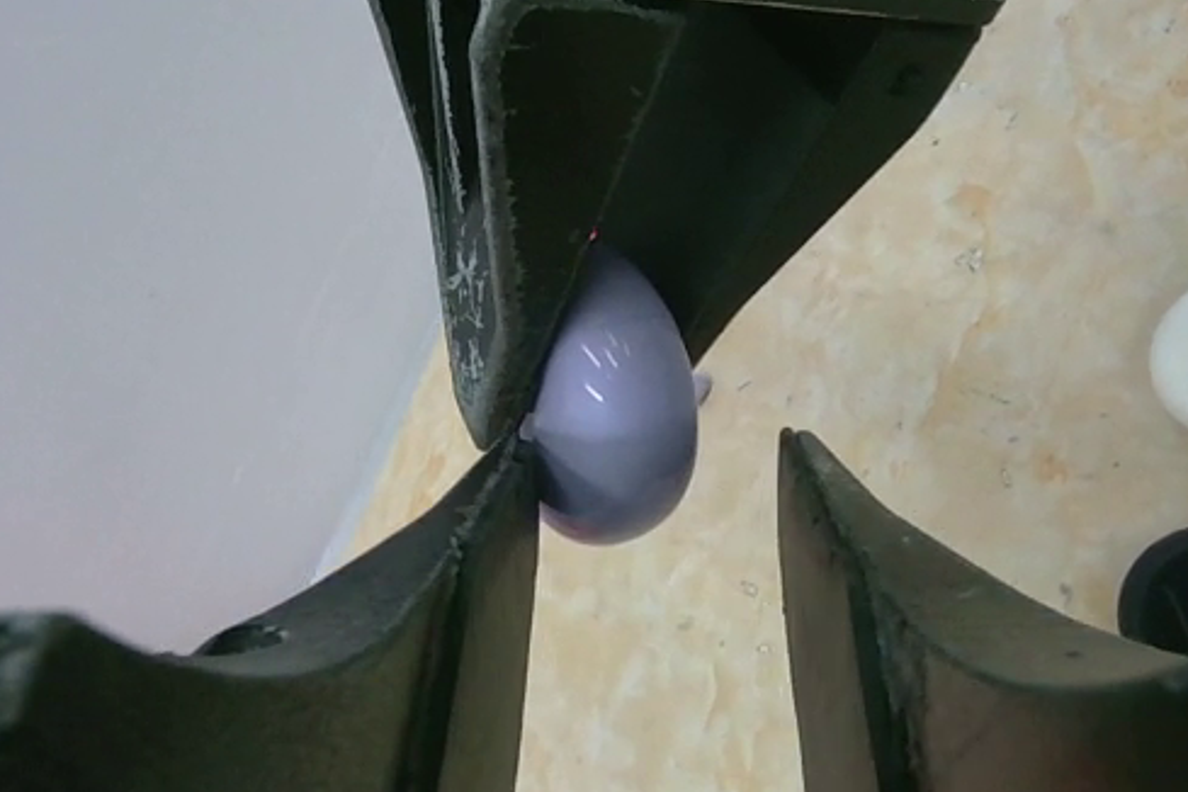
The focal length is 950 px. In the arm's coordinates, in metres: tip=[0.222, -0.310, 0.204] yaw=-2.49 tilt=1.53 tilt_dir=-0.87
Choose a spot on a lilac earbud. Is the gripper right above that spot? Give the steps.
Lilac earbud: pixel (611, 428)
Going straight down, the gripper lands at: (664, 456)
Error right in the image ≈ 0.008 m, after correcting for the viewing angle (in raw pixels, the point is left of the landing spot)
Error up in the image ≈ -0.006 m, after correcting for the viewing angle (in raw pixels, the point is above the landing spot)
Image right, in the arm's axes = (cos(yaw), sin(yaw)) = (cos(-2.49), sin(-2.49)) = (-0.795, -0.606)
Image up, in the arm's axes = (-sin(yaw), cos(yaw)) = (0.606, -0.795)
Move = error right * image right + error up * image up = 0.008 * (-0.795, -0.606) + (-0.006) * (0.606, -0.795) = (-0.010, 0.000) m
New position = tip + move = (0.222, -0.310) + (-0.010, 0.000) = (0.212, -0.310) m
Length of the move = sqrt((-0.010)^2 + 0.000^2) = 0.010 m
Lined up (within 0.02 m)? 0.010 < 0.02, so yes
